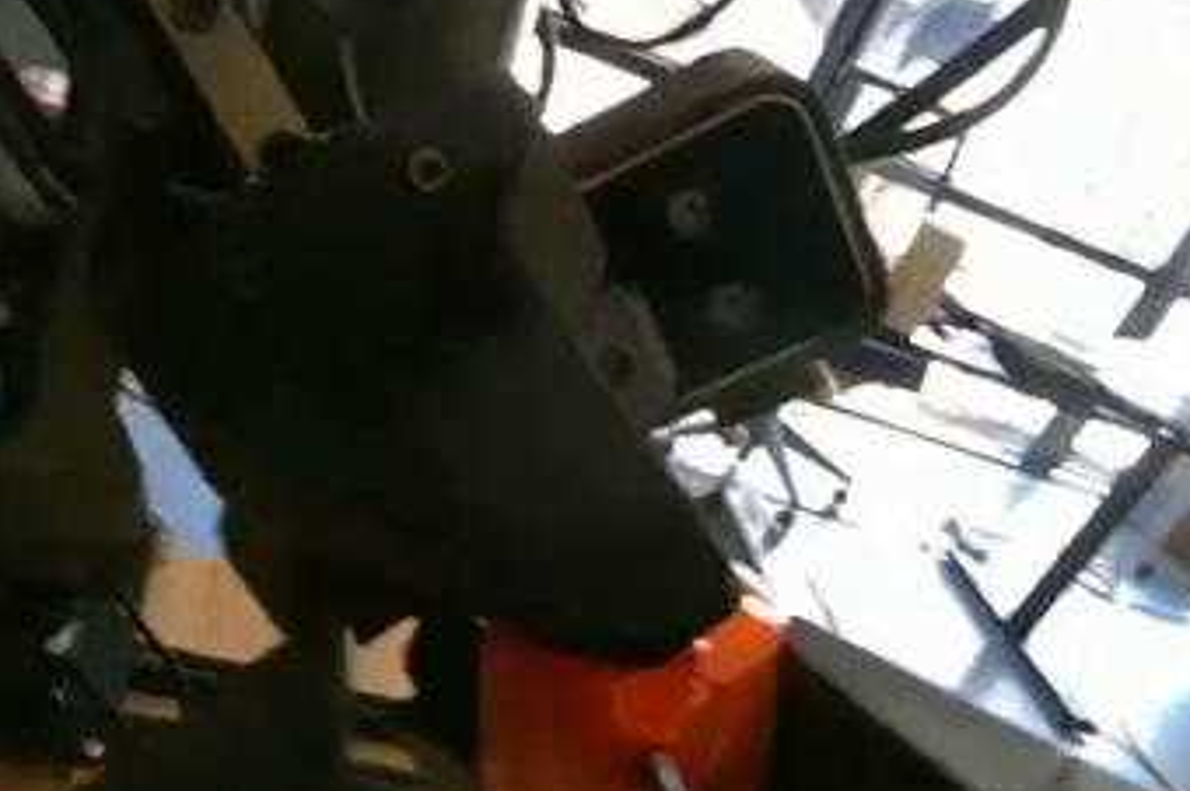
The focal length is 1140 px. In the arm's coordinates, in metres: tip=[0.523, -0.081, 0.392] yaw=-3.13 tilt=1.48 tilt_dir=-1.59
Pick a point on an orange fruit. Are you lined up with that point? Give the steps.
Orange fruit: pixel (635, 733)
Spot straight below the gripper: (571, 655)
Gap right in the image ≈ 0.004 m
Gap up in the image ≈ -0.011 m
Image right, in the arm's axes = (cos(yaw), sin(yaw)) = (cos(-3.13), sin(-3.13)) = (-1.000, -0.012)
Image up, in the arm's axes = (-sin(yaw), cos(yaw)) = (0.012, -1.000)
Move = gap right * image right + gap up * image up = 0.004 * (-1.000, -0.012) + (-0.011) * (0.012, -1.000) = (-0.004, 0.011) m
New position = tip + move = (0.523, -0.081) + (-0.004, 0.011) = (0.519, -0.070) m
Length of the move = sqrt((-0.004)^2 + 0.011^2) = 0.012 m
Lined up (within 0.02 m)? 0.012 < 0.02, so yes
